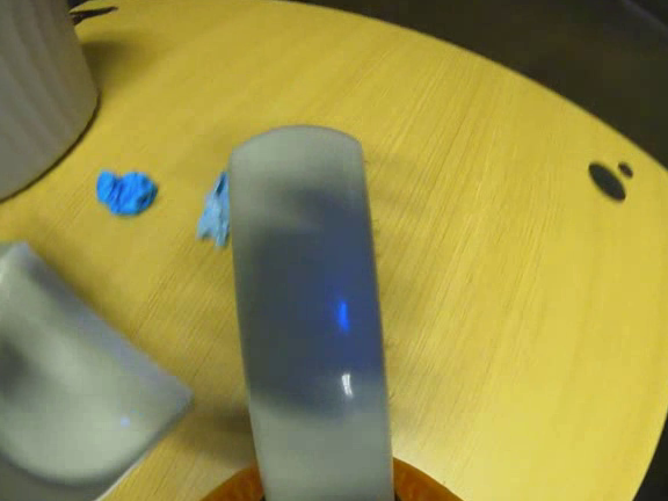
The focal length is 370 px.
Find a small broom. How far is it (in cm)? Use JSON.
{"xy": [307, 316], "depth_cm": 8.4}
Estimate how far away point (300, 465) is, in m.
0.09
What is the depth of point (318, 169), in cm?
8.8
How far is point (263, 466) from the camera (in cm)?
9.0
